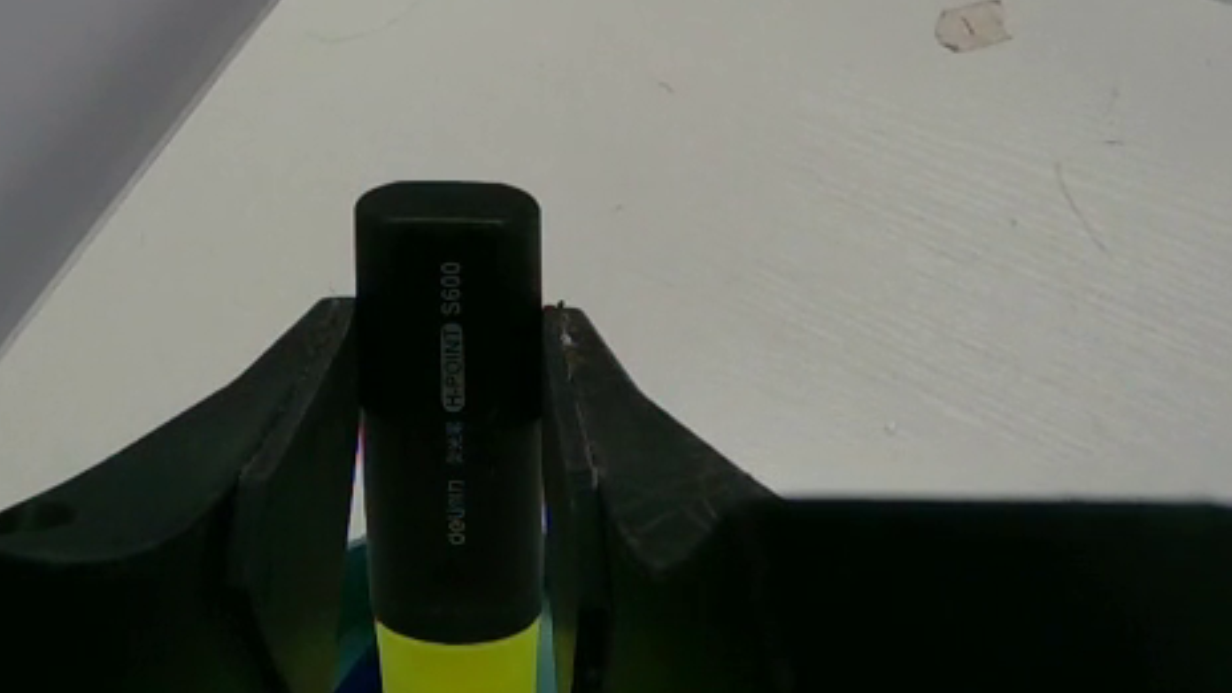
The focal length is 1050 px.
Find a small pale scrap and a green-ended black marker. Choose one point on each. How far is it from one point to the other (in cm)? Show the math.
Small pale scrap: at (967, 27), depth ≈ 41.1 cm
Green-ended black marker: at (447, 250), depth ≈ 13.5 cm
Gap across the image ≈ 21.0 cm
Depth gap = 41.1 − 13.5 = 27.6 cm
Distance = √(gap across the image² + depth gap²) = √(21.0² + 27.6²) = 34.7 cm
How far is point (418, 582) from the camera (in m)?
0.14
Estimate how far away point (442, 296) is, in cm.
13.6
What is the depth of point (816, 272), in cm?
36.7
